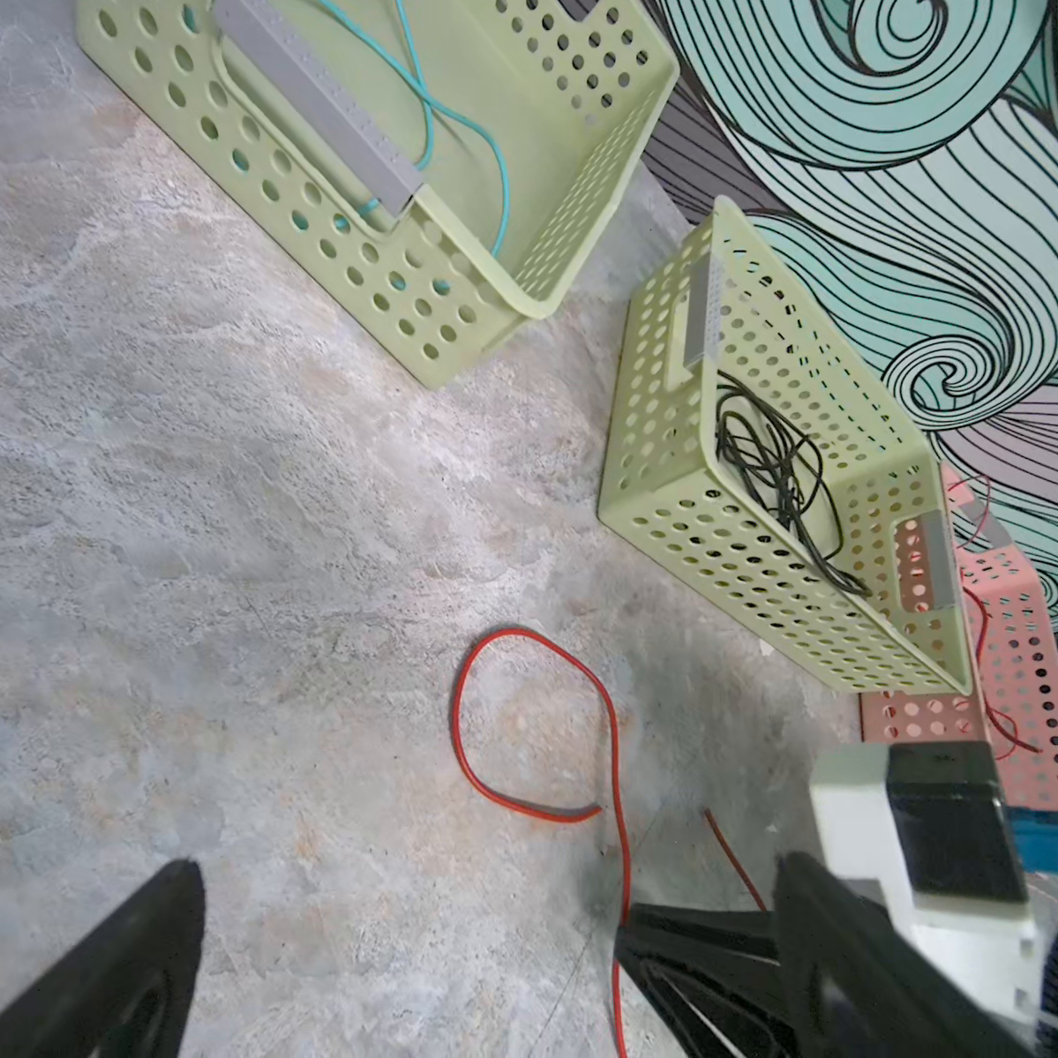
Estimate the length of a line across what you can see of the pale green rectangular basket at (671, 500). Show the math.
True span: about 31.2 cm
Edges: (628, 317), (957, 692)
Span in the image = sqrt((957 - 628)^2 + (692 - 317)^2) = 499 px
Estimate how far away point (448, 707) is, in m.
0.26
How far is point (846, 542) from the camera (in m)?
0.51
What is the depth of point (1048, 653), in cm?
55.1
